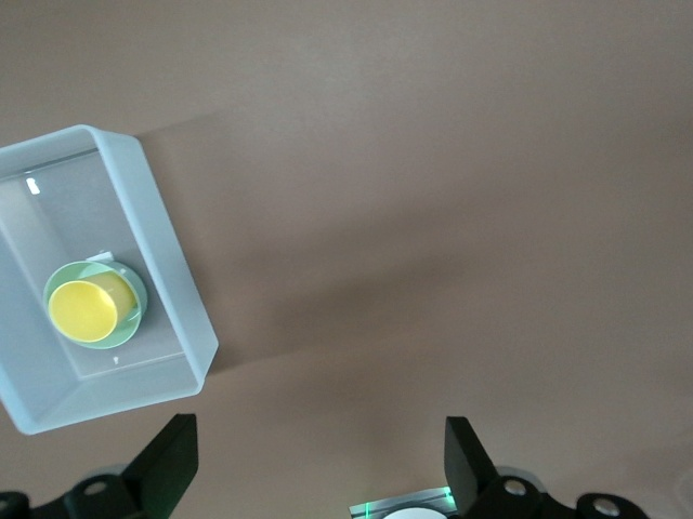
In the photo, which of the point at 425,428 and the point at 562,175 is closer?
the point at 562,175

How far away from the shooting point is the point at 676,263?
0.56 meters

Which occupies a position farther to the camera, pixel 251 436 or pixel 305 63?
pixel 251 436

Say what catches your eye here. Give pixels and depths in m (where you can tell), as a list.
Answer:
- cup (85, 308): 0.482 m
- clear bin (174, 281)
- bowl (129, 324): 0.530 m

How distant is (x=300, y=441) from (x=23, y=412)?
36.3 cm

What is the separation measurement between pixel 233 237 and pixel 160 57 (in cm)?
22.8

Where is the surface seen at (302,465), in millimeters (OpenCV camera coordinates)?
(-75, 318, 660)

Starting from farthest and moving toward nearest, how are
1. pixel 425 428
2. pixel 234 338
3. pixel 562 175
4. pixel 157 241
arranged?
pixel 425 428 → pixel 234 338 → pixel 562 175 → pixel 157 241

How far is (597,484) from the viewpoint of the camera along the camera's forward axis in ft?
2.20

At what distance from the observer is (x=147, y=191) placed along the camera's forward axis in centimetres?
50.2

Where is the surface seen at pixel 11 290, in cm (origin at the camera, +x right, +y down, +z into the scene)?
(-43.9, 3.4, 53.9)

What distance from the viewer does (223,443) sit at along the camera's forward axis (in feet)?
2.13

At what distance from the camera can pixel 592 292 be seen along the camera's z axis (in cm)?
57.5

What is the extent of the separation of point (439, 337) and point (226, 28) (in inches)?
18.78

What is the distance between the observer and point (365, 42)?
0.49m

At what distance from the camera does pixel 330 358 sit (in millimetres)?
604

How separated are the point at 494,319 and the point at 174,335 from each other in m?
0.45

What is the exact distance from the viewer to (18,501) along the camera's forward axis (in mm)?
97
